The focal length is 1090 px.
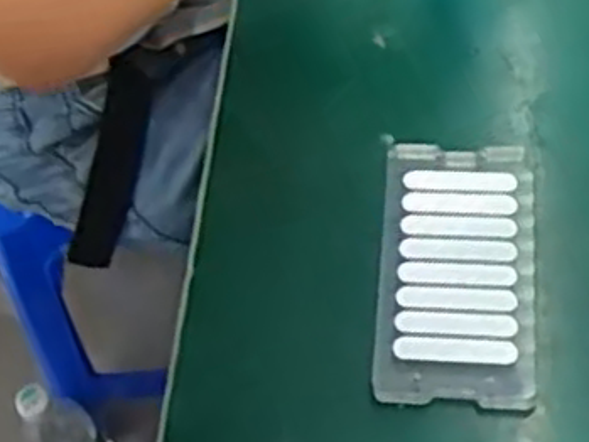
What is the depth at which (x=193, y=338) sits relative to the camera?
18.92 inches

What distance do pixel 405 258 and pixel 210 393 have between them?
10.3 cm

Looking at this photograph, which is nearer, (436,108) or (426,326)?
(426,326)

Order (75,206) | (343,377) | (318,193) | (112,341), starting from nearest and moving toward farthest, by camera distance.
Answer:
(343,377)
(318,193)
(75,206)
(112,341)

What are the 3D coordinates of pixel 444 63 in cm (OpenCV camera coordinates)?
(7.5, -7.9, 54.2)

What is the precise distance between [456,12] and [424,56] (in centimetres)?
3.2

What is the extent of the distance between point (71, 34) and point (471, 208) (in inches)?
8.16

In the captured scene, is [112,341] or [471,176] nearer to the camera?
[471,176]

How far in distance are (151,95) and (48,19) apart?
23.5 centimetres

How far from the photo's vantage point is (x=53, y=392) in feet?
3.635

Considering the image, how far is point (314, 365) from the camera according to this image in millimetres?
461

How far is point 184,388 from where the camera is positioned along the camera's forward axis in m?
0.467

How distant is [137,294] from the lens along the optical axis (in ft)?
4.453

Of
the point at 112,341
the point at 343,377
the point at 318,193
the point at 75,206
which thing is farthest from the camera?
the point at 112,341

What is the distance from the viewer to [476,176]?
1.629 ft

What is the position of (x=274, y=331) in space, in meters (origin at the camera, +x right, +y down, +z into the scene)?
(-0.009, 0.048, 0.473)

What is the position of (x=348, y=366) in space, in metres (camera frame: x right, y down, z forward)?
(0.023, 0.061, 0.458)

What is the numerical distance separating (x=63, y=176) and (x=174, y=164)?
0.271 feet

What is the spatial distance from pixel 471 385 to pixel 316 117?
6.22 inches

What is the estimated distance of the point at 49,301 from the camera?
3.324ft

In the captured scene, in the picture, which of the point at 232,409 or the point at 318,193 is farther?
the point at 318,193

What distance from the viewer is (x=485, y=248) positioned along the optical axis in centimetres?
47.6

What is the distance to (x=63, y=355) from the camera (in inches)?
42.56
